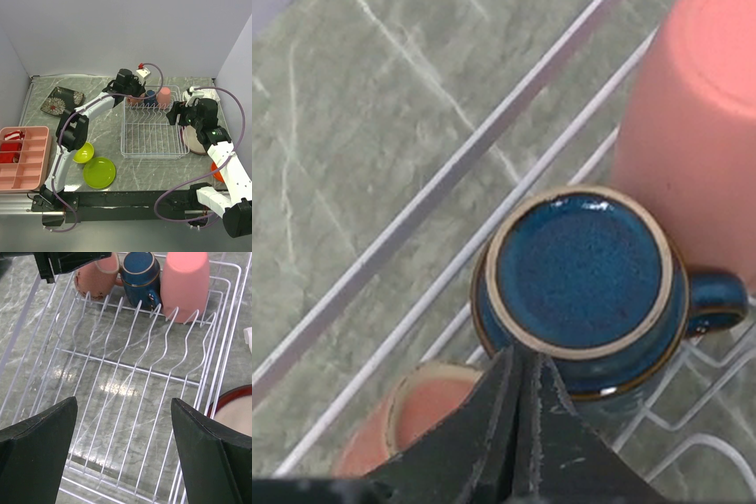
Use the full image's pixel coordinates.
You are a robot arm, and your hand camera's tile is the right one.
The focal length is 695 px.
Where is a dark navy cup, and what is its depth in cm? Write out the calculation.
Pixel: (581, 282)
Endpoints: (498, 231), (672, 358)
Apparent size = sqrt((672 - 498)**2 + (358 - 231)**2) = 215 px
True size ~ 6.0 cm
Depth = focal length * true size / apparent size = 695 * 6.0 / 215 = 19.4 cm
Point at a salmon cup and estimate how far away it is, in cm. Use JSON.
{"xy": [744, 105], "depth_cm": 17.1}
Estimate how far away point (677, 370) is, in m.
0.276
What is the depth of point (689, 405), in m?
0.278
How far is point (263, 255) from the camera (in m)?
0.300
